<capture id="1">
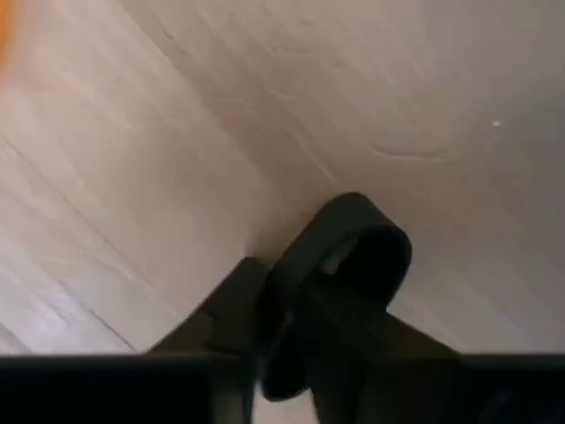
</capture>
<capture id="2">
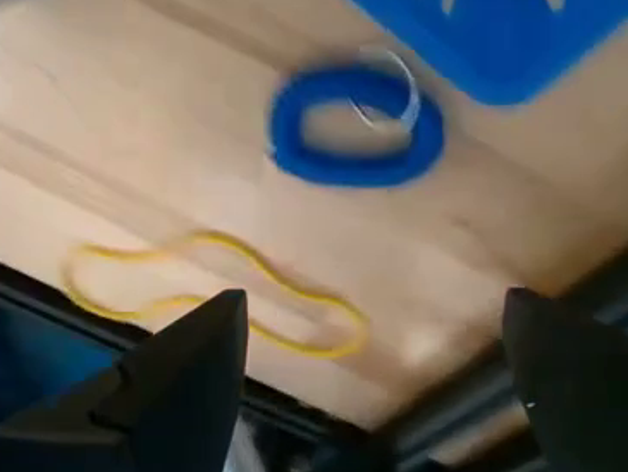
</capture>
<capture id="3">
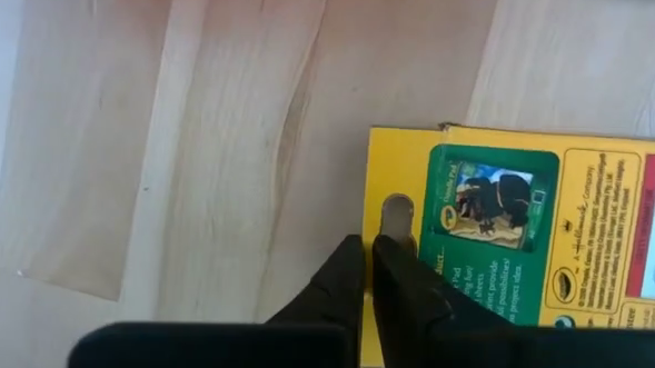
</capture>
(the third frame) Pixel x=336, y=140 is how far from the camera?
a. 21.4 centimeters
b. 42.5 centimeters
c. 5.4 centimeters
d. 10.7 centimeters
d.
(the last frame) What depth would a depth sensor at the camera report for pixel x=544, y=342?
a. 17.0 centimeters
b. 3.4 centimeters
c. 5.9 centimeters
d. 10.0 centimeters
b.
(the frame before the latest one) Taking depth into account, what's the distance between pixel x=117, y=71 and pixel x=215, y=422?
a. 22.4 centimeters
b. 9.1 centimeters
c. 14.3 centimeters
c.
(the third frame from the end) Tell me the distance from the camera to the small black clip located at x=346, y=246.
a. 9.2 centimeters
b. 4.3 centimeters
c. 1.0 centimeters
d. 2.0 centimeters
a.
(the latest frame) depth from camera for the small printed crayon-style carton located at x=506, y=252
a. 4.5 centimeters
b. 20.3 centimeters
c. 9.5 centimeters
c.
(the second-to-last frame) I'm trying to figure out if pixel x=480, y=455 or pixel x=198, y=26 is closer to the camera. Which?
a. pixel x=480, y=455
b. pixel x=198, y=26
b.
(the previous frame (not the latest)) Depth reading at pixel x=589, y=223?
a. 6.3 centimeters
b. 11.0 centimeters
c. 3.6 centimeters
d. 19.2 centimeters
d.
